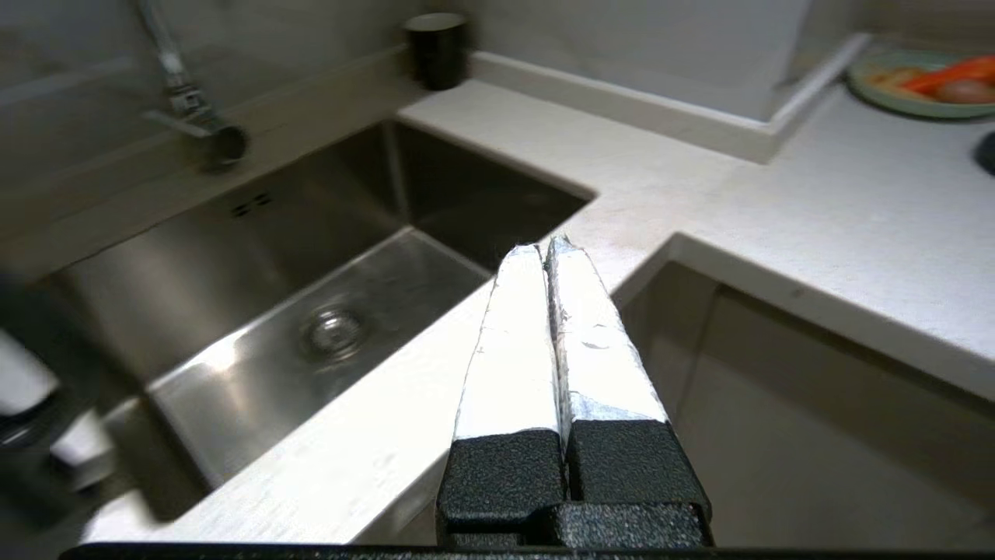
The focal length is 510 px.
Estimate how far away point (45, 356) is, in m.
0.257
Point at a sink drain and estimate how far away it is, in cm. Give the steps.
Location: (333, 329)
Edges: (304, 333), (362, 333)
Apparent size = 362 - 304 = 58 px
Real size ~ 8.5 cm
Distance from the camera = focal length * real size / apparent size = 510 * 8.5 / 58 = 74.7 cm
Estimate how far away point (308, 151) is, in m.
0.701
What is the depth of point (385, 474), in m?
0.330
